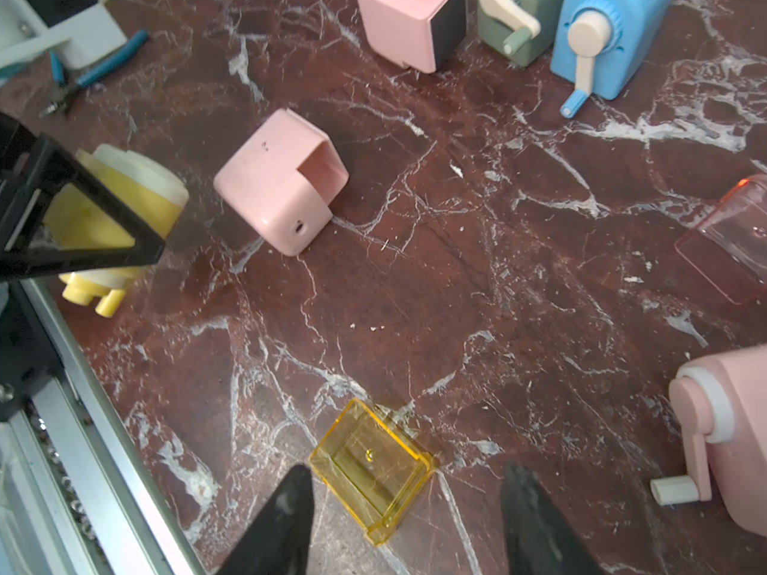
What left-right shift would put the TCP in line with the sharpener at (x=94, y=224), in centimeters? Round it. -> I'd say 18 cm to the left.
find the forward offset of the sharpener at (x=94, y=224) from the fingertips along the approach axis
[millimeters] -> The sharpener at (x=94, y=224): 153 mm.
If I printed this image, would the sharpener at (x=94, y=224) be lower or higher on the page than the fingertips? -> The sharpener at (x=94, y=224) is higher in the image.
